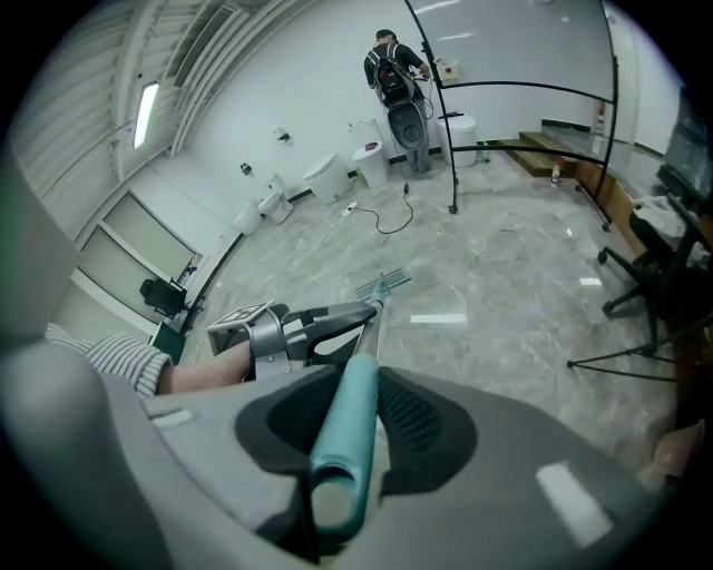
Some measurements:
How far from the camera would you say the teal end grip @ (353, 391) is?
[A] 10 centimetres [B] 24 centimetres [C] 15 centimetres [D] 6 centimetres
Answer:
[A] 10 centimetres
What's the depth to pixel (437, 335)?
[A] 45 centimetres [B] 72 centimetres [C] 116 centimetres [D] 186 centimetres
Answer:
[B] 72 centimetres
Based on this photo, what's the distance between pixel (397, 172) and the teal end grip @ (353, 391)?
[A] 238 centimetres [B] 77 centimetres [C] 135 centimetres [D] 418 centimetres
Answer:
[A] 238 centimetres
